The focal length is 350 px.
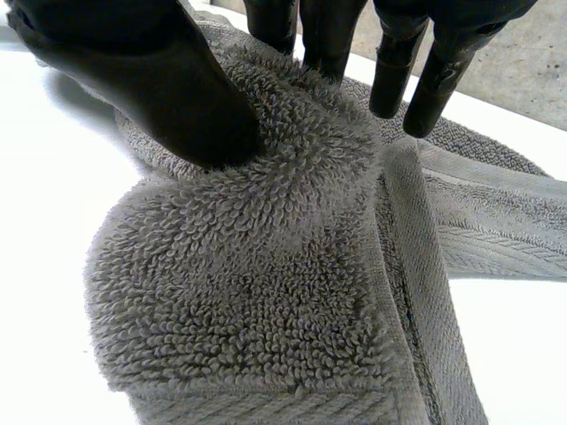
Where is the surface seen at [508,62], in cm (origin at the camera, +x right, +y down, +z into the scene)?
(36.1, -23.2, 54.5)

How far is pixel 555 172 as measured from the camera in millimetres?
424

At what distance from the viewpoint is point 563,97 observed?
51.5cm

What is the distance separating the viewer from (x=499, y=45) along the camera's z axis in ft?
1.792

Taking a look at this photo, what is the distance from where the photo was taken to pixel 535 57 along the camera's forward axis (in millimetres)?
522

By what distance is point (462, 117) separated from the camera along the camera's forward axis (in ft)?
1.687

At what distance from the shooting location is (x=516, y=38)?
1.738 feet

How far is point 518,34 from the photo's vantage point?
52.7cm

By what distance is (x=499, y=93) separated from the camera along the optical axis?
1.857 ft

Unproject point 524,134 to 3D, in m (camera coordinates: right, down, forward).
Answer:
(0.352, -0.109, 0.497)

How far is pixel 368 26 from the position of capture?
0.670m
